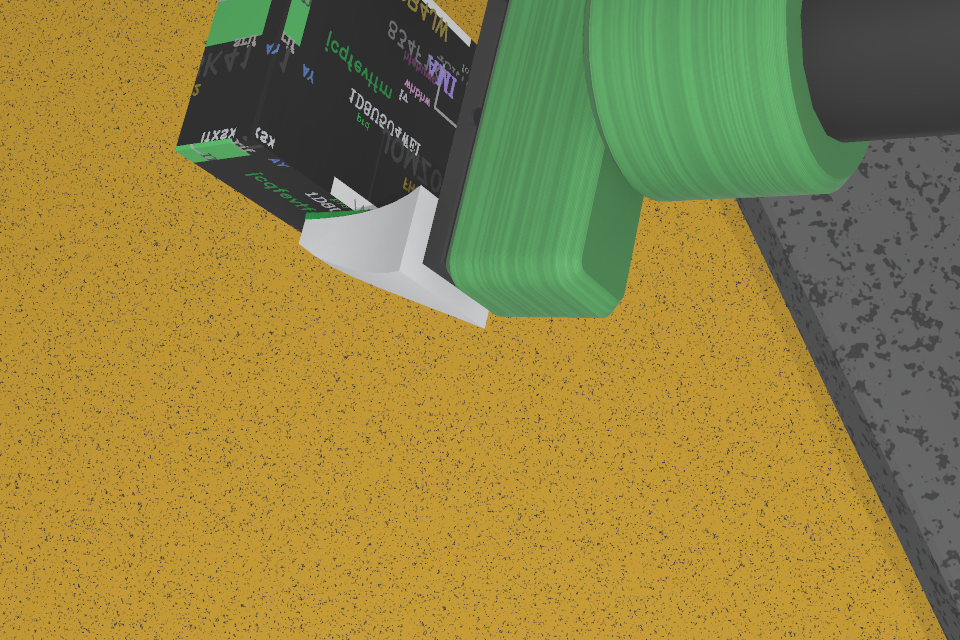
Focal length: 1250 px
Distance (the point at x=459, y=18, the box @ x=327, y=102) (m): 0.900
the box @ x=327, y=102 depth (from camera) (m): 0.314
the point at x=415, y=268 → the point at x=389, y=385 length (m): 0.820
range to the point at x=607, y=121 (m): 0.264
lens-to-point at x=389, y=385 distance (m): 1.100
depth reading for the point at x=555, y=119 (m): 0.278
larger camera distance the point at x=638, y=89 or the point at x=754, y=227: point at x=754, y=227
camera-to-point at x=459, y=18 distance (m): 1.184
